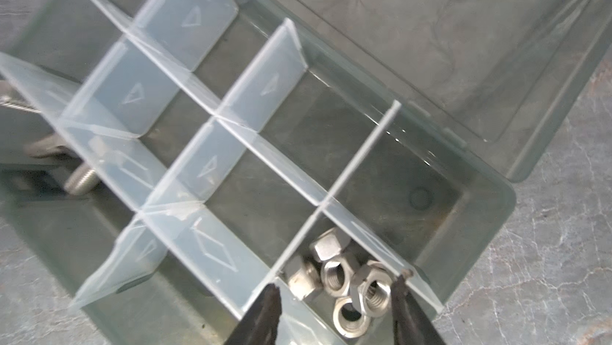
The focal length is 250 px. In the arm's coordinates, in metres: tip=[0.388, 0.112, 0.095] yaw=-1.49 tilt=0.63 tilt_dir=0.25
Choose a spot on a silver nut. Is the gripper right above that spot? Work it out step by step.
Silver nut: at (371, 282)
Spot straight below the gripper: (341, 261)
Error right in the image: about 0.018 m
Error up in the image: about -0.011 m
Image right, in the arm's axes = (cos(yaw), sin(yaw)) = (cos(-1.49), sin(-1.49)) = (0.081, -0.997)
Image up, in the arm's axes = (-sin(yaw), cos(yaw)) = (0.997, 0.081)
Move = error right * image right + error up * image up = 0.018 * (0.081, -0.997) + (-0.011) * (0.997, 0.081) = (-0.010, -0.019) m
Target = tip + move = (0.388, 0.112) + (-0.010, -0.019) = (0.378, 0.093) m
Distance to move = sqrt((-0.010)^2 + (-0.019)^2) = 0.021 m
Lined up (within 0.02 m)? 0.021 >= 0.02, so no
